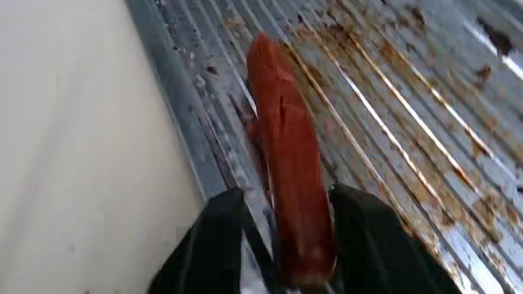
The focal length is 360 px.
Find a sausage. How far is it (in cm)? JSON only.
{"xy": [306, 245], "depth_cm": 9.0}
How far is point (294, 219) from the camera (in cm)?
9.4
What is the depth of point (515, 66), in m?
0.144
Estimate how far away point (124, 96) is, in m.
0.146
